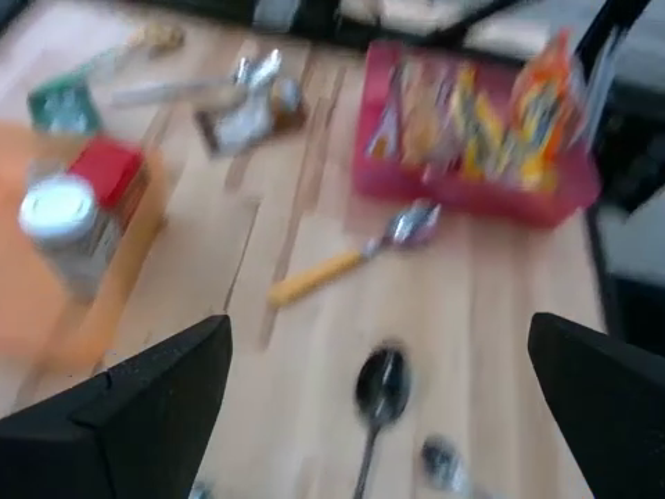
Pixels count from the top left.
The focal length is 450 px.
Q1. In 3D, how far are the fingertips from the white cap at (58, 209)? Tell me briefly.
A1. Roughly 282 millimeters.

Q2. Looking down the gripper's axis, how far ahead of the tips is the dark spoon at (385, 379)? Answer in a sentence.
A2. That'd be 208 millimeters.

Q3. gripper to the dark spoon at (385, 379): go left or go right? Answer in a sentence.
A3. I'd say right.

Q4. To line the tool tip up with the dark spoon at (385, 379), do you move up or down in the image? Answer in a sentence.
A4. Move the hand down.

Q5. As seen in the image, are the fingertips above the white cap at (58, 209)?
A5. No.

